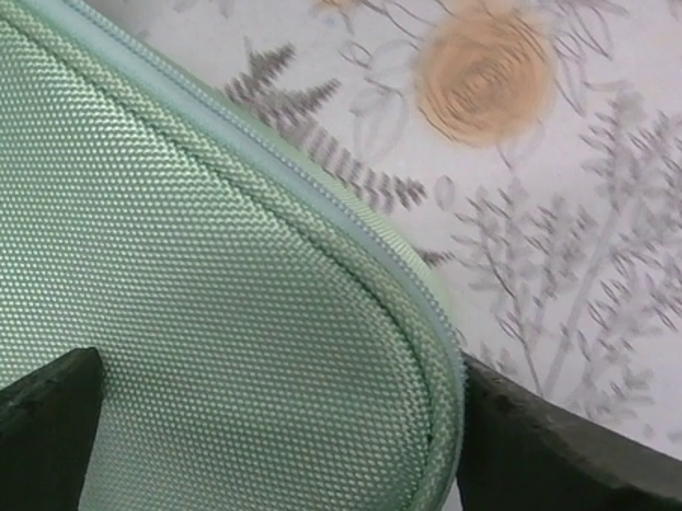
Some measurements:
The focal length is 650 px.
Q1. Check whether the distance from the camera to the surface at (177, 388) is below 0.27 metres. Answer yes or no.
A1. Yes.

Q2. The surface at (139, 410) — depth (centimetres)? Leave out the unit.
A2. 13.5

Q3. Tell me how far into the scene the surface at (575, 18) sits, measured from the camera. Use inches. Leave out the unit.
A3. 7.9

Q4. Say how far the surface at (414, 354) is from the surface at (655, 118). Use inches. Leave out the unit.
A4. 4.8

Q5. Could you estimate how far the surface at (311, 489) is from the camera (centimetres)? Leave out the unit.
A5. 12.8

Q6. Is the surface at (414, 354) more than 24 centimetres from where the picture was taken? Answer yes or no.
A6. No.

